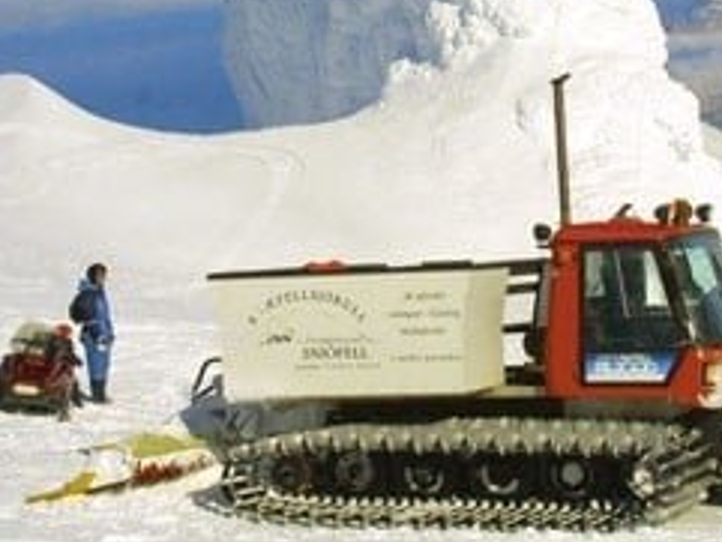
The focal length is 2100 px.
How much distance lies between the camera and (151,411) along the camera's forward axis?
17.4 metres

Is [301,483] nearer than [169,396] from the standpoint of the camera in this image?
Yes

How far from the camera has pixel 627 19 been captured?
4267 centimetres

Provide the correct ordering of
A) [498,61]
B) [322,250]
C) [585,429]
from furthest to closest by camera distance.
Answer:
[498,61] → [322,250] → [585,429]

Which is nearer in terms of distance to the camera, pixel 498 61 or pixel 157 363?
pixel 157 363

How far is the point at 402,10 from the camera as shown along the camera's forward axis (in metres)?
45.0

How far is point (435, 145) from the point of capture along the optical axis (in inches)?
1583

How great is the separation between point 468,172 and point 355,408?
26.6m

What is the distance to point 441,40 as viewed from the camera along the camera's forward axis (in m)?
43.1

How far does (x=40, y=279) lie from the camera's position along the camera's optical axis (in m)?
28.6

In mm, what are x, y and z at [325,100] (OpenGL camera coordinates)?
(-838, 3976, -48874)

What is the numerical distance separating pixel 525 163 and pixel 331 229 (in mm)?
4968

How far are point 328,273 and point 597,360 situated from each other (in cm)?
176

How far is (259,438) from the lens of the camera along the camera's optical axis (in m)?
13.1

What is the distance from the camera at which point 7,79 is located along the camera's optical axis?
43.3m

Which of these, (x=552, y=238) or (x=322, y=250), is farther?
(x=322, y=250)

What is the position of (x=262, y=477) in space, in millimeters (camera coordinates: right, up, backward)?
(-593, -1241, -12742)

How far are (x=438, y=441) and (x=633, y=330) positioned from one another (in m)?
1.29

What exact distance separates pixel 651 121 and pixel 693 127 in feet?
3.13

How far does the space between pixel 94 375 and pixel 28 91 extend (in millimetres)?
25156

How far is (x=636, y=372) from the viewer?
12004 mm

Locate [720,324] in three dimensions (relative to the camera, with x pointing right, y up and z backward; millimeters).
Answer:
(2086, -313, -12181)

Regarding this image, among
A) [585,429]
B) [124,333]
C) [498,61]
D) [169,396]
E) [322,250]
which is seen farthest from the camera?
[498,61]
